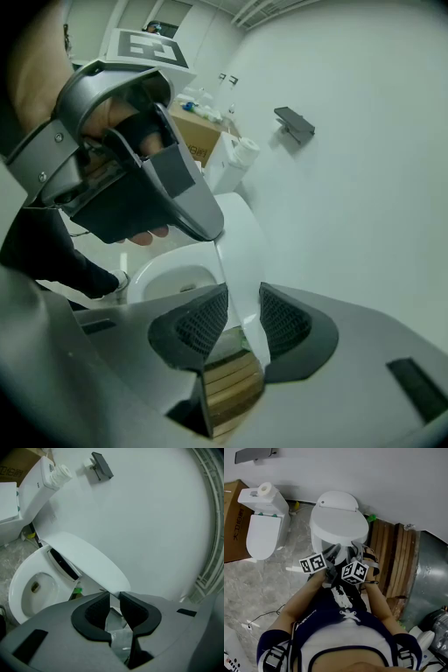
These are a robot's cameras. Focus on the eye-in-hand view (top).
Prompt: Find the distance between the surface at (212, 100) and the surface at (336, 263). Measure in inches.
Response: Best guess: 113.3 inches.

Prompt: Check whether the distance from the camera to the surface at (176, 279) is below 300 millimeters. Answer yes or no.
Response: no

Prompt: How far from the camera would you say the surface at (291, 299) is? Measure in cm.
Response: Somewhere near 7.4 centimeters.

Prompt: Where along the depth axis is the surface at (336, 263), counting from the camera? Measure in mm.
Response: Depth: 391 millimeters.

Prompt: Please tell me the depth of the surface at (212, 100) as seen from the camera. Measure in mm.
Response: About 1873 millimeters.

